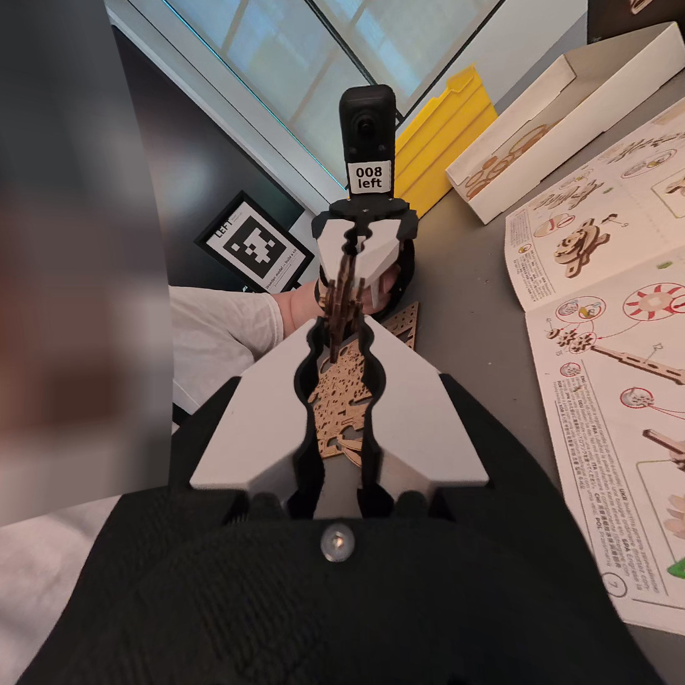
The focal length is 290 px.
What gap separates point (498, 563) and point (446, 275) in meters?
0.297

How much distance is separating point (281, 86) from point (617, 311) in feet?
10.242

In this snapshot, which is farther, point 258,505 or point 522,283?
point 522,283

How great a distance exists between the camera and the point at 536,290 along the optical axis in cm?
19.1

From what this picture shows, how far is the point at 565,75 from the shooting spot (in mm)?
354

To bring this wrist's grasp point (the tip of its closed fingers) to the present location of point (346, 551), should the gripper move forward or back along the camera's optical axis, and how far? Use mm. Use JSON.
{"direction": "back", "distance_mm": 102}

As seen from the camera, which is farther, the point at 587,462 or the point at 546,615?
the point at 587,462

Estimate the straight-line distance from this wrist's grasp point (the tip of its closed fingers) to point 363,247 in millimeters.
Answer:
78

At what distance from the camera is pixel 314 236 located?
0.739ft

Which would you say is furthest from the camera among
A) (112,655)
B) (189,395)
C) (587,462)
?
(189,395)

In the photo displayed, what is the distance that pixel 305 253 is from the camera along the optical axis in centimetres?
103.3

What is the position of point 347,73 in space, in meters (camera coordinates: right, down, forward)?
(0.038, -2.120, 2.263)

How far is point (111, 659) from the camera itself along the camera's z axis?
3.9 centimetres

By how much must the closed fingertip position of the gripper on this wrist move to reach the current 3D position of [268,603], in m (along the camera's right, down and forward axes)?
(-0.010, 0.052, -0.110)

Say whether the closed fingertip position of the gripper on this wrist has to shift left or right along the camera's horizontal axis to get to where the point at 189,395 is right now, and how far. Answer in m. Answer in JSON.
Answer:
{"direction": "left", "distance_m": 0.186}

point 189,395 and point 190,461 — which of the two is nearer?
point 190,461

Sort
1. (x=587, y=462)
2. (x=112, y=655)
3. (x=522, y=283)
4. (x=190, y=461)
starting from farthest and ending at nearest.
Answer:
(x=522, y=283) → (x=587, y=462) → (x=190, y=461) → (x=112, y=655)

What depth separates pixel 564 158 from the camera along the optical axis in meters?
0.265

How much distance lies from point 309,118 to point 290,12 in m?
0.624

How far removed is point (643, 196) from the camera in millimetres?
160

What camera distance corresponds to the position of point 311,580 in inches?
1.80

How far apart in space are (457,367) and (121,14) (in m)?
3.291

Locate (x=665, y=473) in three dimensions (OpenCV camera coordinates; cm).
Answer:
(11.5, 4.7, 10.2)

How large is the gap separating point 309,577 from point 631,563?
0.119m

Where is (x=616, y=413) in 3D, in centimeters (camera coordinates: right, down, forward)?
(11.8, 3.1, 12.3)

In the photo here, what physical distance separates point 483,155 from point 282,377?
1.599 feet

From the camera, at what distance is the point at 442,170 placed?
0.445 m
